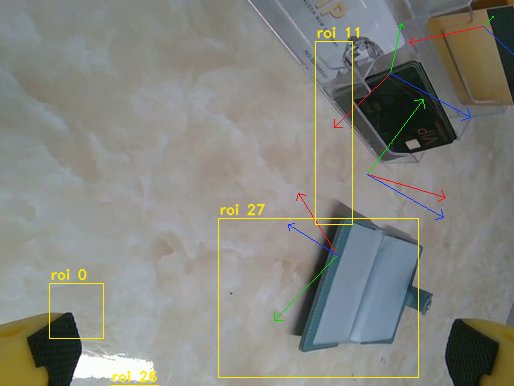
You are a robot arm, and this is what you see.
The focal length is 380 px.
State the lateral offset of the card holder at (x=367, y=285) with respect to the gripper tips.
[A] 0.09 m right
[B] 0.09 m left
[A]

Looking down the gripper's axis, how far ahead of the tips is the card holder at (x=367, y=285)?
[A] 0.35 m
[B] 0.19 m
[B]

